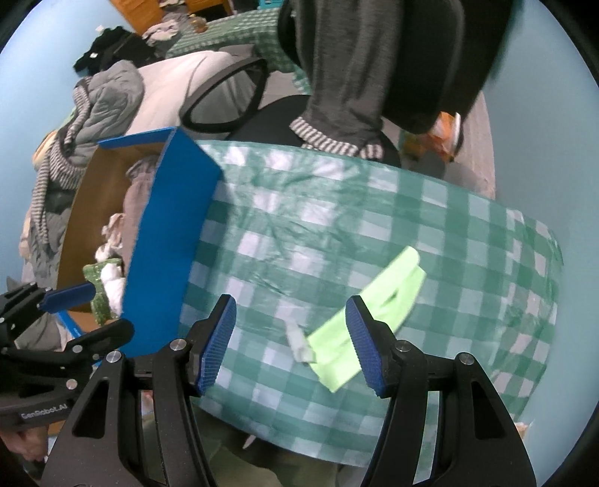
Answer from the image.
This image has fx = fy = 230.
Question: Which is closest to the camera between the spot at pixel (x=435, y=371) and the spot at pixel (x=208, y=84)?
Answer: Weighing the spot at pixel (x=435, y=371) against the spot at pixel (x=208, y=84) for camera distance, the nearer is the spot at pixel (x=435, y=371).

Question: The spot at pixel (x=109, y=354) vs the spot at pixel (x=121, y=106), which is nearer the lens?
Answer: Weighing the spot at pixel (x=109, y=354) against the spot at pixel (x=121, y=106) for camera distance, the nearer is the spot at pixel (x=109, y=354).

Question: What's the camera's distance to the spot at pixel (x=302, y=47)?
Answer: The z-distance from the camera to the spot at pixel (x=302, y=47) is 0.410 m.

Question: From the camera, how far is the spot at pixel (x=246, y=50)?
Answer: The depth of the spot at pixel (x=246, y=50) is 1.041 m.

